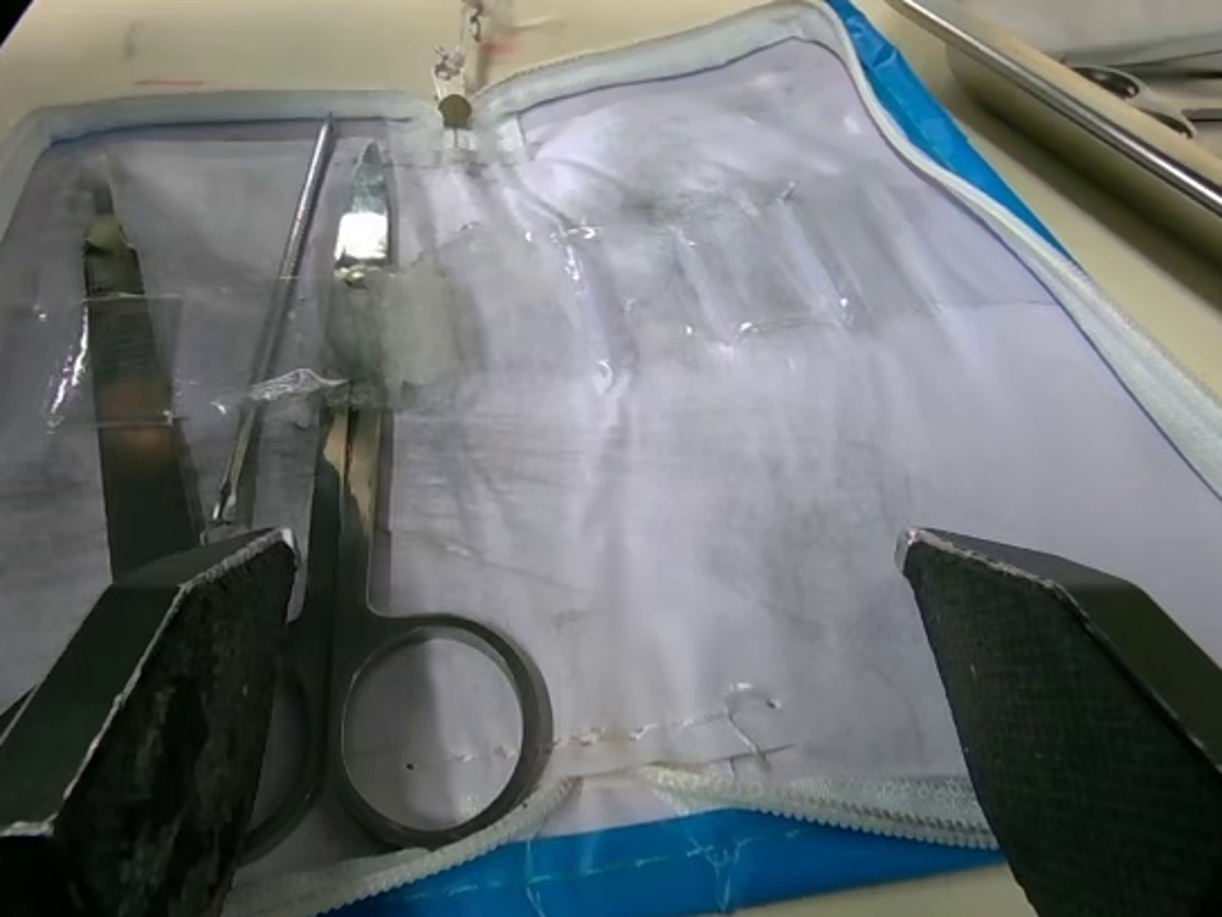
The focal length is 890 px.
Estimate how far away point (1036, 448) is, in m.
0.115
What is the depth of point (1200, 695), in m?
0.062
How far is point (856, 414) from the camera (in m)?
0.120
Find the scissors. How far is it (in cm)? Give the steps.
Pixel: (342, 637)
Edge pixels: (293, 623), (536, 666)
Size in the image = √((536 - 293)² + (666 - 623)²) = 247 px
Real size ≈ 2.8 cm
Distance from the camera = focal length × real size / size in the image = 890 × 2.8 / 247 = 10.1 cm
